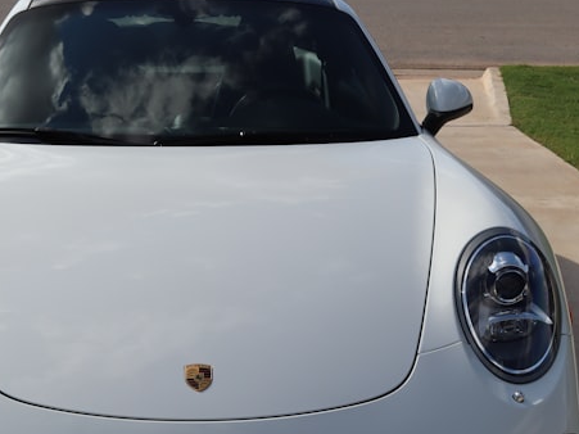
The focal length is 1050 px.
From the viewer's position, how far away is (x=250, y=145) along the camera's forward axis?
3150mm

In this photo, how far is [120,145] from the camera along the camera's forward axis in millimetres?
3076

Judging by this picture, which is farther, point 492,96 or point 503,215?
point 492,96

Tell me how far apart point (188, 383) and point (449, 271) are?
73 cm

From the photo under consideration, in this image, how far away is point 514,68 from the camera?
32.3 ft

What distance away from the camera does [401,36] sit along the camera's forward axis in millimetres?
12220

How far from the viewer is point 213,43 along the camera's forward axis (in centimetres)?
353

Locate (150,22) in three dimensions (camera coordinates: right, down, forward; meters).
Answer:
(-0.47, -0.66, 3.59)

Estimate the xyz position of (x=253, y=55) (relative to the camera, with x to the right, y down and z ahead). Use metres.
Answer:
(-0.12, -0.53, 3.51)

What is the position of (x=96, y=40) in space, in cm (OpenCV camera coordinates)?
(-64, -59, 350)

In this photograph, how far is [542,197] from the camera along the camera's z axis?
599 centimetres

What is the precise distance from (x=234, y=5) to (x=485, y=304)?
5.50 feet

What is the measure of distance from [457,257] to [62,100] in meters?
1.38

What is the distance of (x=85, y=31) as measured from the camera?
355 cm

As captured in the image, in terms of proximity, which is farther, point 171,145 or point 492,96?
point 492,96

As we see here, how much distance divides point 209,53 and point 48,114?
60 cm

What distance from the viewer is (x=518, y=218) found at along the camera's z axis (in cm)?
282

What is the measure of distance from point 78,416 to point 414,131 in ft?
5.39

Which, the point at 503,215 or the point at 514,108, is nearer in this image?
the point at 503,215

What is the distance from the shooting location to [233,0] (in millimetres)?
3729

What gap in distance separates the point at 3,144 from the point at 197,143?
0.58 metres
